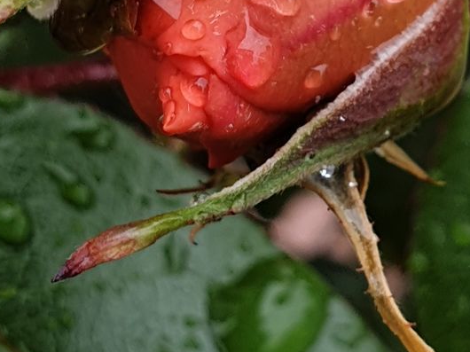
From the viewpoint of this photo, the yellowish stem segment is 8.4cm away.
The estimated depth of the water droplet at 266,316 from the camera is 10.5cm.
Of the pair the surface at 15,138 and the curved sepal at 331,129, the one farther out is the surface at 15,138.
The curved sepal at 331,129 lies at a distance from the yellowish stem segment at 403,331 of about 1.2cm.
In camera coordinates, the surface at 85,308 has a depth of 10.3cm.
The surface at 76,207 appears at a camera distance of 10.5cm.
The surface at 152,31 lies at roughly 8.1cm from the camera.
